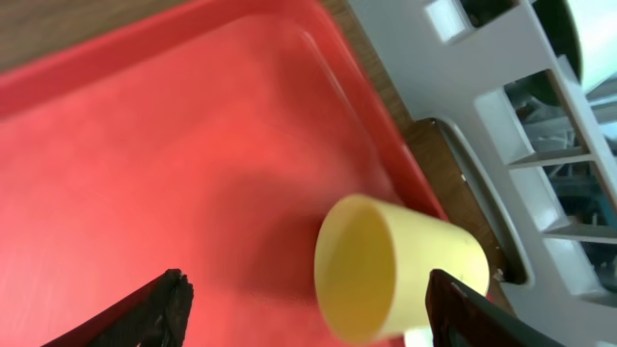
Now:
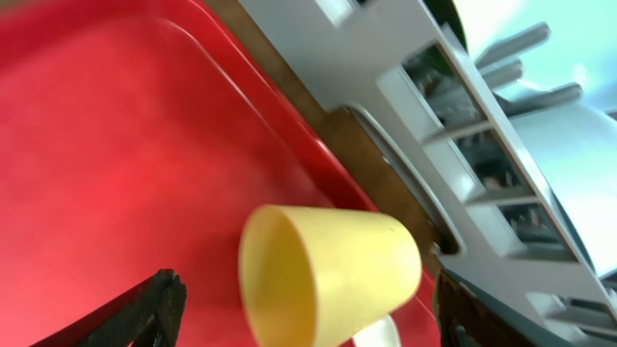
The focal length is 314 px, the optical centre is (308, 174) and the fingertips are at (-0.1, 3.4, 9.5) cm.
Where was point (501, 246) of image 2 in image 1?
[577, 285]
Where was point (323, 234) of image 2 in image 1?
[406, 230]
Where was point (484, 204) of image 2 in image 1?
[565, 238]
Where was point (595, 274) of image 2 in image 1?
out of view
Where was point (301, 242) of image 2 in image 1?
[388, 232]
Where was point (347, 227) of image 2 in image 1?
[426, 230]
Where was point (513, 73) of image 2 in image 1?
[613, 113]
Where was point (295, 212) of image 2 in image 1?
[383, 205]
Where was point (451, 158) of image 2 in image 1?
[537, 185]
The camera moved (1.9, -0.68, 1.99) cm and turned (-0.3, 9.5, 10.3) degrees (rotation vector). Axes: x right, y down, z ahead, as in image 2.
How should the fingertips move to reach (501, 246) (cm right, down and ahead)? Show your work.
Same point in image 1: (577, 285)
Lens distortion: small
Without the rotation = (577, 285) rotated by (0.3, -9.5, -10.3) degrees = (510, 231)
Disparity in y = 231 − 246 = -15 px
Pixels from centre = 231 − 174 = 57 px
Depth = (focal length × move down − pixels from centre × move ahead) / disparity = (314 × (-0.68) − 57 × 1.99) / (-15) = (-213.52 − 113.43) / (-15) = -326.95 / (-15) = 21.8 cm
Right of the camera ≈ 13.6 cm
Down from the camera ≈ 5.1 cm
From the fingertips = (right, down, depth) − fingertips = (13.6, 5.1, 21.8) − (-0.1, 3.4, 9.5) = (13.7, 1.7, 12.3) cm
Between the fingers? no
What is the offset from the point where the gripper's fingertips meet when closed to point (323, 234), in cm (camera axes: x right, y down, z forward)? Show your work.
Same point in image 1: (406, 230)
Lens distortion: small
Without the rotation = (406, 230) rotated by (0.3, -9.5, -10.3) degrees = (359, 213)
Disparity in x = 359 − 323 = 36 px
Pixels from centre = 359 − 308 = 51 px
Depth = (focal length × move right − pixels from centre × move ahead) / disparity = (314 × 1.9 − 51 × 1.99) / 36 = (596.6 − 101.49) / 36 = 495.11 / 36 = 13.8 cm
Right of the camera = (x − centre x) × depth / focal length = (323 − 308) × 13.8 / 314 = 0.7 cm
Down from the camera = (y − centre y) × depth / focal length = (234 − 174) × 13.8 / 314 = 2.6 cm
From the fingertips = (right, down, depth) − fingertips = (0.7, 2.6, 13.8) − (-0.1, 3.4, 9.5) = (0.8, -0.8, 4.3) cm
Between the fingers? no
